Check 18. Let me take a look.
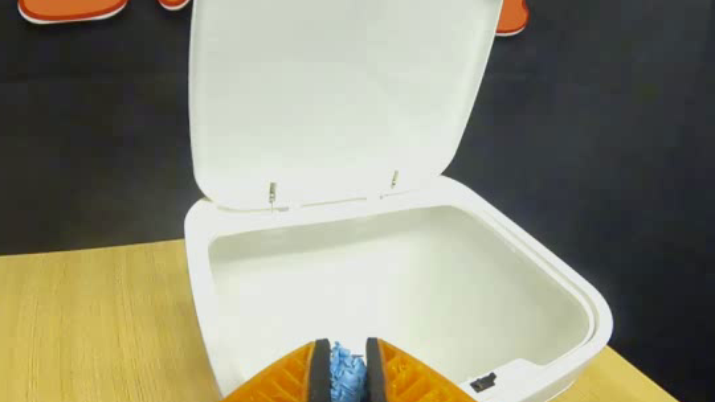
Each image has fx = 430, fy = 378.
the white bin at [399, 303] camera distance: 39 cm.
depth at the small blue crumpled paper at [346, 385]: 12 cm.
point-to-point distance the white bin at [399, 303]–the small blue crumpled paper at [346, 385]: 27 cm.
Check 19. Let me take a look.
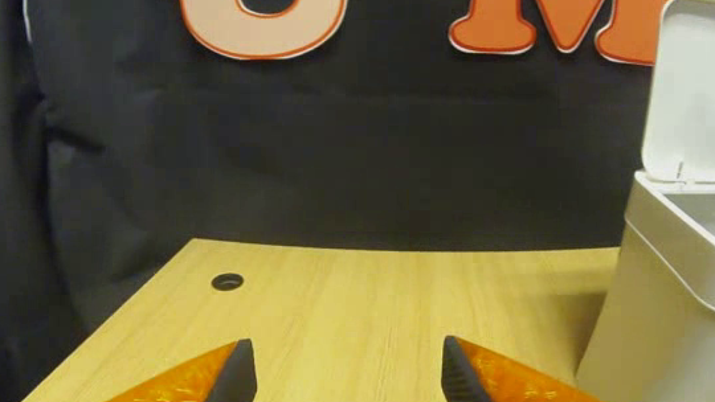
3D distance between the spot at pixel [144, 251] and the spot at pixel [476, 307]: 59 cm.
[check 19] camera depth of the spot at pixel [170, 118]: 63 cm.
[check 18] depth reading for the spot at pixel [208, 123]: 23 cm.
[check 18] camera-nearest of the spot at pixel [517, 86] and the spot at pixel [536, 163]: The spot at pixel [517, 86].
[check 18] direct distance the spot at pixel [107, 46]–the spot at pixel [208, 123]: 27 cm.
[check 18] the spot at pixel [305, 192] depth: 29 cm.
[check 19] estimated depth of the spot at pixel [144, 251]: 73 cm.
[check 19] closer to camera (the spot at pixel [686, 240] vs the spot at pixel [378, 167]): The spot at pixel [686, 240].
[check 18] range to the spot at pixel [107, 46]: 37 cm.
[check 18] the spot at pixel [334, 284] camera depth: 35 cm.
